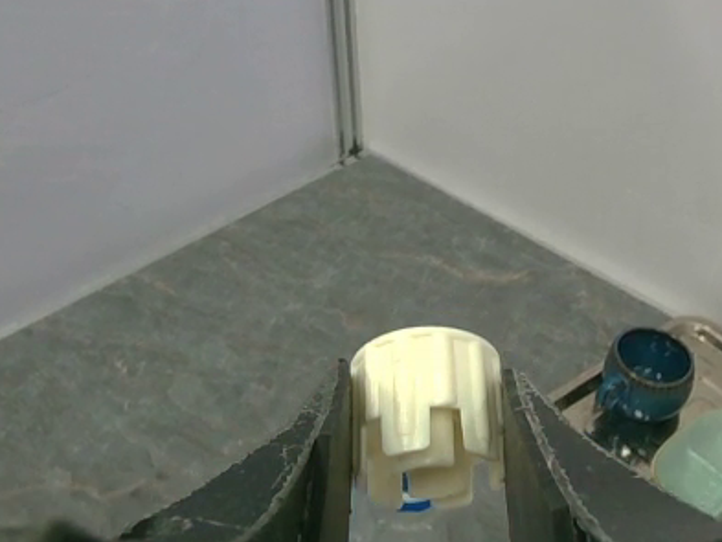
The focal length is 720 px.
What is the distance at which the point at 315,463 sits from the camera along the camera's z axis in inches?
3.79

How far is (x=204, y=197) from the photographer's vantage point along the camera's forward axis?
1.017 meters

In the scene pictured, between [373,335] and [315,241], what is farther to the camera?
[315,241]

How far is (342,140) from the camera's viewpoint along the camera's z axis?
1.135 meters

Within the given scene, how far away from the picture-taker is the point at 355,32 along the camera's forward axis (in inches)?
40.33

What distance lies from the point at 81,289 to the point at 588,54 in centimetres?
66.9

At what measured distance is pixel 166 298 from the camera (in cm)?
86.3

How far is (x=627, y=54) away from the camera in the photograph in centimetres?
71.9

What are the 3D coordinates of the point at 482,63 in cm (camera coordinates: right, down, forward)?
(15.0, -25.5, 87.4)

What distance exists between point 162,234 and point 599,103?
58.9 cm

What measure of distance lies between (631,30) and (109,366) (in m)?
0.642

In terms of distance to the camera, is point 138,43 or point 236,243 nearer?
point 138,43

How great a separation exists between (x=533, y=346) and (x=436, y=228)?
0.777 ft

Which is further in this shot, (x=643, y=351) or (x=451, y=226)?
(x=451, y=226)

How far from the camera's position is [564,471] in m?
0.088

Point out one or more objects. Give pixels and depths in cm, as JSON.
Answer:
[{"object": "cream bottle cap", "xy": [427, 414], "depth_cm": 13.2}]

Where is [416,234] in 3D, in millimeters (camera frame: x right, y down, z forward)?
(73, -47, 931)

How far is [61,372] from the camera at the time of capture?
2.565 feet
